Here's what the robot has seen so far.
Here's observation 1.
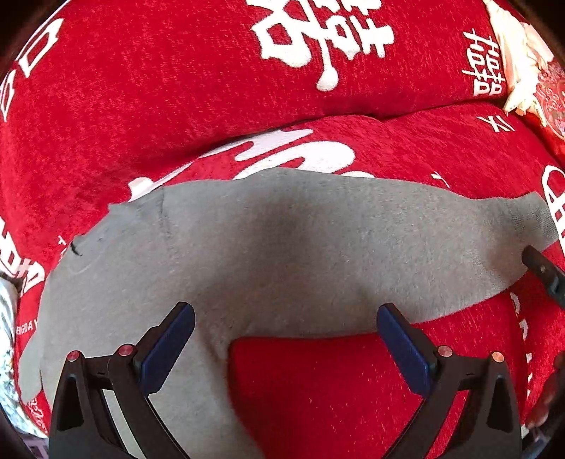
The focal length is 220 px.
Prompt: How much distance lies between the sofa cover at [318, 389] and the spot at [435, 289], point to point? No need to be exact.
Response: About 117 millimeters

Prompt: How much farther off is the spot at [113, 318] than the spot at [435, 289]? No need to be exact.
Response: About 35 millimeters

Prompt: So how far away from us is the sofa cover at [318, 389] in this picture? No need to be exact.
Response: About 123 millimeters

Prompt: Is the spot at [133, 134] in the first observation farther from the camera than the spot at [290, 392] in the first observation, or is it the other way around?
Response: The spot at [133, 134] in the first observation

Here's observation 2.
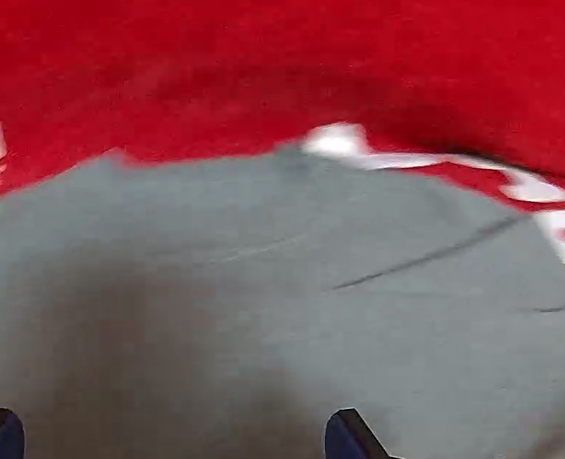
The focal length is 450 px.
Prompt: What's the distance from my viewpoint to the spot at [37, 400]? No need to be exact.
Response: About 151 millimeters

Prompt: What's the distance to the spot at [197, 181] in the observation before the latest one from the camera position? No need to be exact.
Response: About 232 millimeters

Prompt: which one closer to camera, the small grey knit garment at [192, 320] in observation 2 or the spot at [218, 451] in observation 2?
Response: The spot at [218, 451] in observation 2

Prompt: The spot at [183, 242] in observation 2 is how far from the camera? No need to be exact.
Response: About 228 millimeters

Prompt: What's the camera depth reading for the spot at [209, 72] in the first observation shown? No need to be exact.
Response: About 164 millimeters

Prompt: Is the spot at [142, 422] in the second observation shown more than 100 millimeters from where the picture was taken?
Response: Yes

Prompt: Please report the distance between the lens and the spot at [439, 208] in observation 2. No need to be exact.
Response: About 284 millimeters

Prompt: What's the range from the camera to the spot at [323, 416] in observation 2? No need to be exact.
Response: About 174 millimeters

